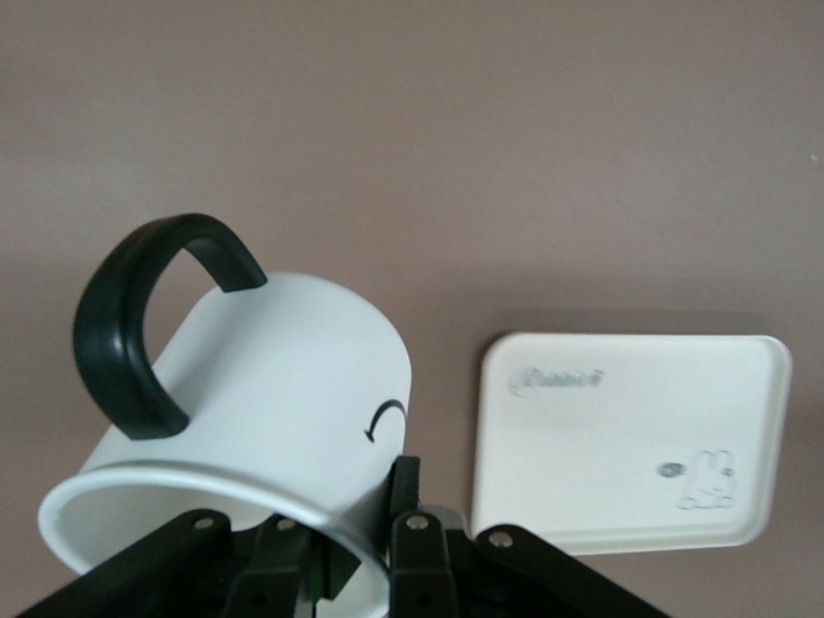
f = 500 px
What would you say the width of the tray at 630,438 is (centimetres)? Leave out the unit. 22.3
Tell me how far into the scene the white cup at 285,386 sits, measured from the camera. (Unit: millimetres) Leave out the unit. 127
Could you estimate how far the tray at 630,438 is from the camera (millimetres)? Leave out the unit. 484
